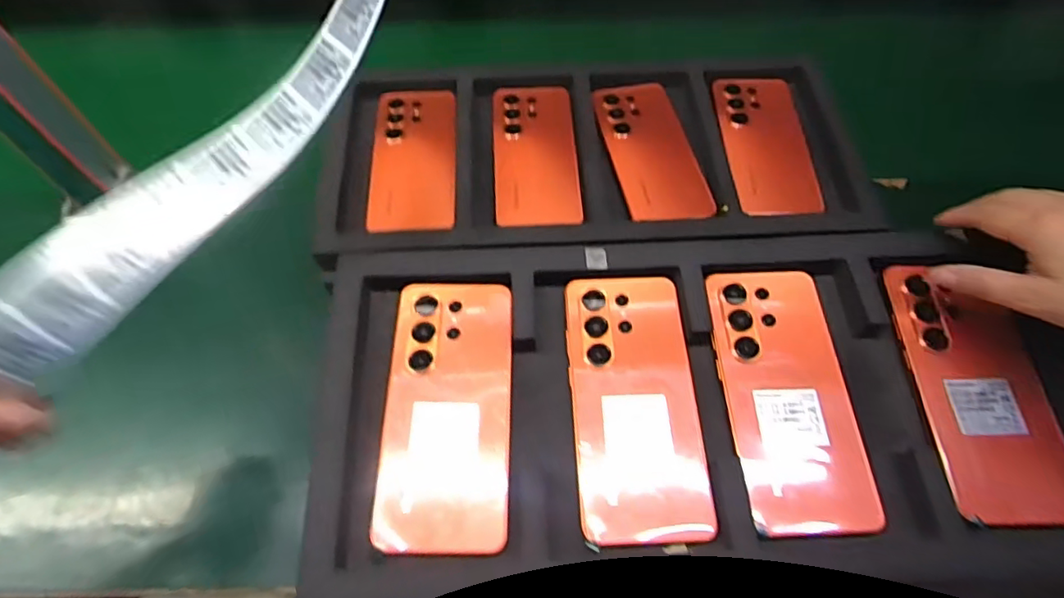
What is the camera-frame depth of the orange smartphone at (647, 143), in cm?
53.9
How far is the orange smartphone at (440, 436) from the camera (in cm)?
35.7
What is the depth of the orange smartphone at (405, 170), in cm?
53.6
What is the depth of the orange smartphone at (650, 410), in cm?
35.9
